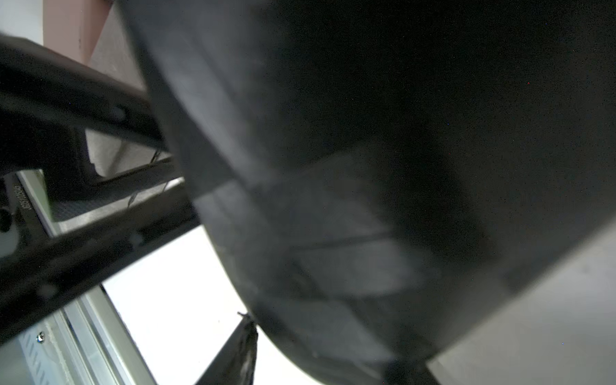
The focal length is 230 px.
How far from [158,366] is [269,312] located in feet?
0.48

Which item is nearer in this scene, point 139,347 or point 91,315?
point 139,347

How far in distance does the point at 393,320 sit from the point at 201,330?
124mm

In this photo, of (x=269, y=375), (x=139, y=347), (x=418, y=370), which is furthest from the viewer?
(x=139, y=347)

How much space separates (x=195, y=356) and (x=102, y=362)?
10.6 centimetres

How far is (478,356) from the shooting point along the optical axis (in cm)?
8.2

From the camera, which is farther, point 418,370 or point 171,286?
point 171,286

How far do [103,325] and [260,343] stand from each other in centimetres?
15.4

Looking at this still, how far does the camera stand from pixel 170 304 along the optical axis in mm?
153

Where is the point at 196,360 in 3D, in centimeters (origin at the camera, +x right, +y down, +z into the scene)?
(-6.7, 9.4, 14.2)

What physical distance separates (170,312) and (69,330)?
138 millimetres

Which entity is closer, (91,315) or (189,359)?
(189,359)

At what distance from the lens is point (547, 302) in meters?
0.07

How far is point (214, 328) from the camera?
0.444ft

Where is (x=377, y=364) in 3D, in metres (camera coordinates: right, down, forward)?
(0.022, 0.050, 0.072)

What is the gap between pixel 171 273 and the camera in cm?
15.2

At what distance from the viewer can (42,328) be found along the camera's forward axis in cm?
22.6

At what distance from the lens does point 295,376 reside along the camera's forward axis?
113mm

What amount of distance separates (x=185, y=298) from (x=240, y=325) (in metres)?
0.08

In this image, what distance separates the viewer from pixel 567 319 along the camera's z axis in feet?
0.24

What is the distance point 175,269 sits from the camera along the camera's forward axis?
15.0 cm

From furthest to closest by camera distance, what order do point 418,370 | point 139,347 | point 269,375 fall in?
point 139,347 > point 269,375 > point 418,370

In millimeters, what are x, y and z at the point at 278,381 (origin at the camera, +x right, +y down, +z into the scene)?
(-14, 87, 117)
